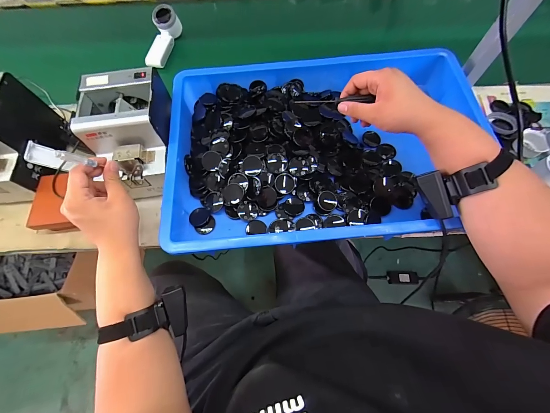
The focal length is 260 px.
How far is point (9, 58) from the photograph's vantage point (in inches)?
46.48

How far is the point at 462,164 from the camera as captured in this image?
13.55 inches

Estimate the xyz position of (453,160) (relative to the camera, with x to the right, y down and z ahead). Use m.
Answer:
(0.241, -0.063, 0.351)

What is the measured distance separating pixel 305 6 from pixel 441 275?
1.214 metres

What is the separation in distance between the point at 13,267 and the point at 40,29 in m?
1.059

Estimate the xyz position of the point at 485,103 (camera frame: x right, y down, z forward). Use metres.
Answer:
(0.484, -0.237, 0.596)

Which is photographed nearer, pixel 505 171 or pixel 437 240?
pixel 505 171

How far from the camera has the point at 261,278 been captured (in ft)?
3.658

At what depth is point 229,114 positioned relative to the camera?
529mm

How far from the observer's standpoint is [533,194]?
292 millimetres

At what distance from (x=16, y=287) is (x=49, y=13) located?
3.725 feet

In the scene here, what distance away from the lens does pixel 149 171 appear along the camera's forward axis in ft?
1.481

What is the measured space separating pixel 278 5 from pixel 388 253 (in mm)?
1078

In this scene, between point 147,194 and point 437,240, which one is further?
point 437,240

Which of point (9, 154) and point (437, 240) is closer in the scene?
point (9, 154)

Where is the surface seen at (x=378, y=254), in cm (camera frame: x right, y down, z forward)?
(48.8, 22.6, 122.8)

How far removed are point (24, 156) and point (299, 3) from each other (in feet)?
2.787

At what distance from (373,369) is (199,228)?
34.1cm

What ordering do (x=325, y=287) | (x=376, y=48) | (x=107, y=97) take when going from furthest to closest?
1. (x=376, y=48)
2. (x=325, y=287)
3. (x=107, y=97)

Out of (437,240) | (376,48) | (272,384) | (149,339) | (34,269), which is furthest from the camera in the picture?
(437,240)

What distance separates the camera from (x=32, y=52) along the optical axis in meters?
1.191

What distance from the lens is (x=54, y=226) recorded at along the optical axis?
18.87 inches

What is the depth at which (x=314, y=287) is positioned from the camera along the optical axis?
56.9 cm
